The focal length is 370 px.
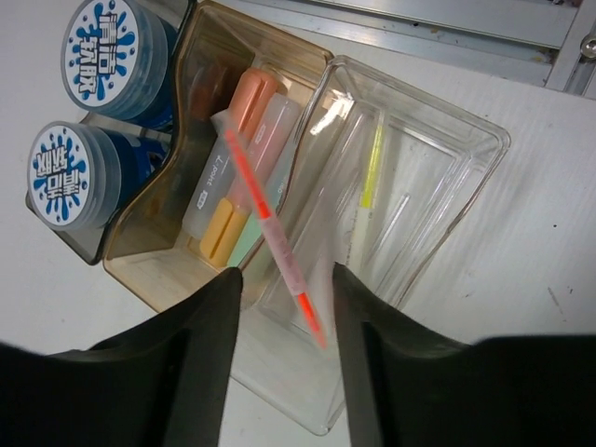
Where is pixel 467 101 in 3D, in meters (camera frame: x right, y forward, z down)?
(0.094, 0.203, -0.069)

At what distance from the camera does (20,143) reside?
1.098 feet

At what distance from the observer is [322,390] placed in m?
0.218

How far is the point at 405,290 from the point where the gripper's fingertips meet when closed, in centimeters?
7.1

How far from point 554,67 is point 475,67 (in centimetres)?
4.0

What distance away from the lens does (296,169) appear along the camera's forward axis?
22.0cm

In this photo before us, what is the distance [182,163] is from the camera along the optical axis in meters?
0.229

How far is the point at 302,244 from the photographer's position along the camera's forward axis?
0.241m

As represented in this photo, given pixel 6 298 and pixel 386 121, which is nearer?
pixel 386 121

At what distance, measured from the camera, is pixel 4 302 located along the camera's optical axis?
1.167ft

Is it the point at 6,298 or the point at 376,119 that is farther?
the point at 6,298

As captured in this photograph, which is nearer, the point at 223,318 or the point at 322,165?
the point at 223,318

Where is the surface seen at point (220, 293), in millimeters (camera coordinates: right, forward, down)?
(-24, 112, 21)

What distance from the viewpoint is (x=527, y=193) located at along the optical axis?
0.195 m

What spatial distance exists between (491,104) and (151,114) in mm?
189

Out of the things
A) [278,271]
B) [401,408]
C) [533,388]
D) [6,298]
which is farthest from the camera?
[6,298]

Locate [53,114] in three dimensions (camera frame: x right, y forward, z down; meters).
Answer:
(-0.215, 0.318, -0.098)

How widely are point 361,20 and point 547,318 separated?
21.2 cm

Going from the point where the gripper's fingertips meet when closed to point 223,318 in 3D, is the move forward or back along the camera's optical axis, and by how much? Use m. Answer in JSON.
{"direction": "back", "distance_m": 0.034}

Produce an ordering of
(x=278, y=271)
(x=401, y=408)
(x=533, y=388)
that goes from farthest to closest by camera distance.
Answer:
(x=278, y=271)
(x=401, y=408)
(x=533, y=388)

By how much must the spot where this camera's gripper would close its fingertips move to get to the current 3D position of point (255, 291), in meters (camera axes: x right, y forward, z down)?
(-0.025, 0.102, 0.026)

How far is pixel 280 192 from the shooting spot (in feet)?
0.723

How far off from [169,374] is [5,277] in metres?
0.386

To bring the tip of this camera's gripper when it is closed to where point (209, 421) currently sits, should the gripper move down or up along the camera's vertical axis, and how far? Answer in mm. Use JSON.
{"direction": "down", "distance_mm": 33}

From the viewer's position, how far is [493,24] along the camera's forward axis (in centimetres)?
21.3

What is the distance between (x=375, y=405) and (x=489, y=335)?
170 mm

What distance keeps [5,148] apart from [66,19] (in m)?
0.135
